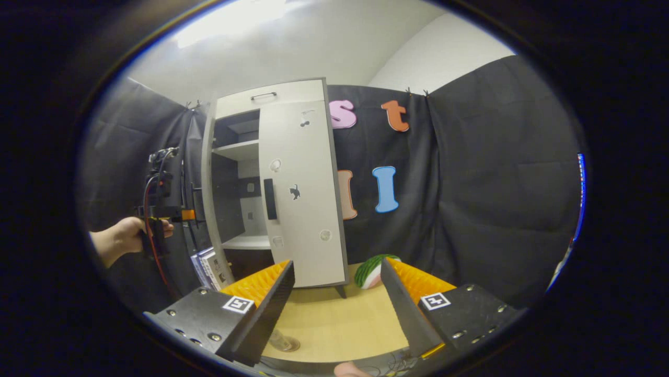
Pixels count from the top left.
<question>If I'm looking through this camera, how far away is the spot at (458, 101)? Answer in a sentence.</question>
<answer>Looking through the camera, the spot at (458, 101) is about 76.6 cm away.</answer>
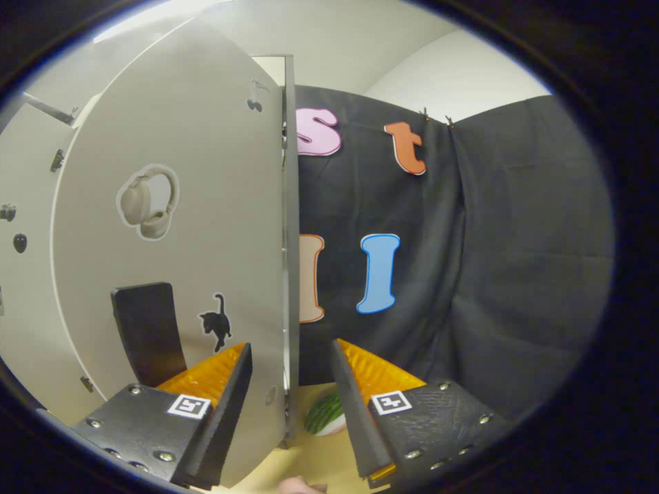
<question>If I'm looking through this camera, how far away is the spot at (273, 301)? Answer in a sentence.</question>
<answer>Looking through the camera, the spot at (273, 301) is about 27.5 cm away.</answer>
